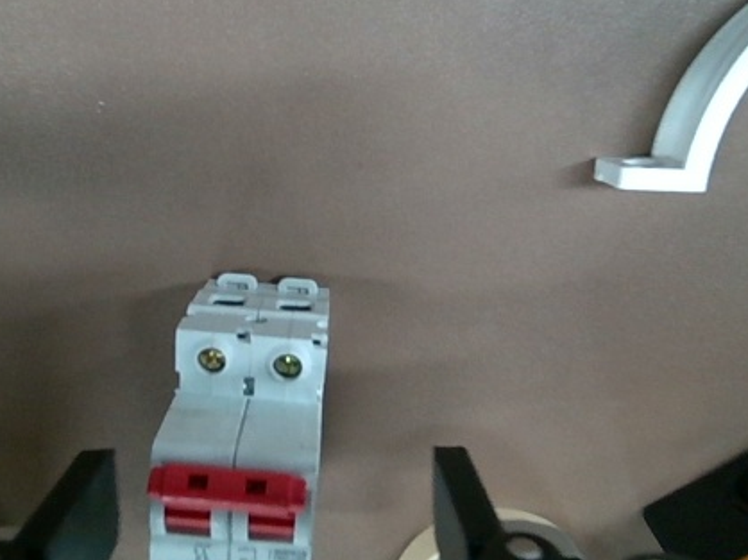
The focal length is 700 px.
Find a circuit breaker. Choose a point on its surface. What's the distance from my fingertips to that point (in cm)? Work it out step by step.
Where the fingertips would meet: pixel (273, 473), depth: about 16.4 cm
Circuit breaker: pixel (238, 462), depth: about 14.3 cm
Forward = object depth - fingertip depth = 14.3 - 16.4 = -2.1 cm
Right of the fingertips: about -0.6 cm
Down from the fingertips: about -1.0 cm
Distance = sqrt(forward^2 + right^2 + down^2) = sqrt((-2.1)^2 + (-0.6)^2 + (-1.0)^2) = 2.4 cm
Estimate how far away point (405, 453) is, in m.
0.214
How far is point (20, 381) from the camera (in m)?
0.213
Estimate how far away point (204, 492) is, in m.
0.138
